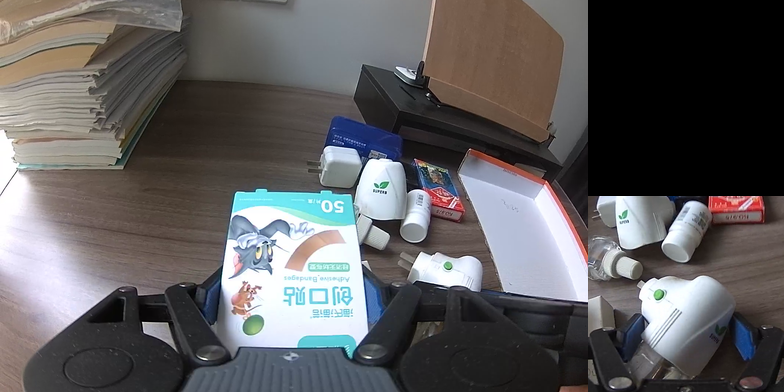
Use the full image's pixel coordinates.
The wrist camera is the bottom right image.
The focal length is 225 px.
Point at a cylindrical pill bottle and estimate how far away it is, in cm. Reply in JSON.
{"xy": [687, 237], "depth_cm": 19.7}
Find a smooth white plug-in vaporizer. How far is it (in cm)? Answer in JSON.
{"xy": [687, 321], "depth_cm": 11.2}
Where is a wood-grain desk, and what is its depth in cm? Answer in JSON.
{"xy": [759, 270], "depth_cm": 19.3}
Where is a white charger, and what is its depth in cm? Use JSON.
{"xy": [605, 205], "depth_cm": 24.1}
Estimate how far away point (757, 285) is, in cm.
18.6
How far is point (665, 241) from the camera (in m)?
0.199
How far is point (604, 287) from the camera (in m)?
0.217
